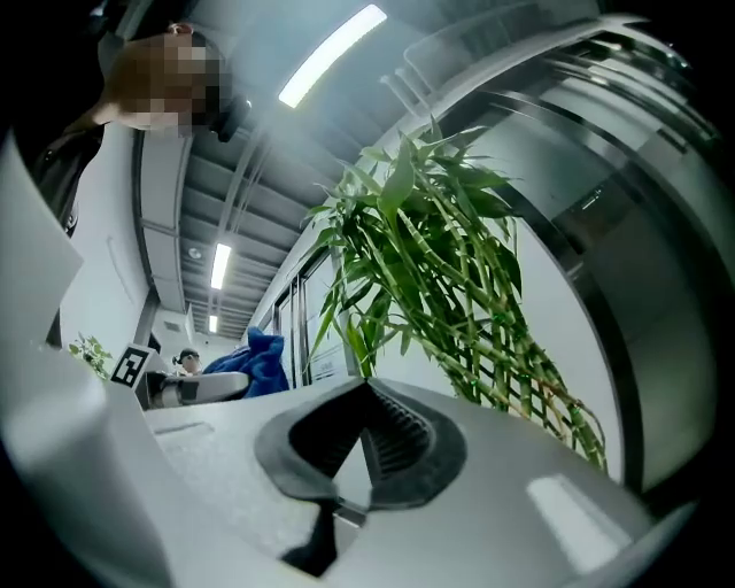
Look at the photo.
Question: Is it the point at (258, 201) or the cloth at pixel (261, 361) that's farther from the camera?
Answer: The point at (258, 201)

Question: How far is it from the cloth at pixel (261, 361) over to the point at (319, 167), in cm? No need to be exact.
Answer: 235cm

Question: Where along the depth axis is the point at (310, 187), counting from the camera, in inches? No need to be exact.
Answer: 79in

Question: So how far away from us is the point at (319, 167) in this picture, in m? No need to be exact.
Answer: 1.81m

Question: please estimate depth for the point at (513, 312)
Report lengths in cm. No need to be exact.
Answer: 26cm

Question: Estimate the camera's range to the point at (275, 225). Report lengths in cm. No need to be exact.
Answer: 231cm

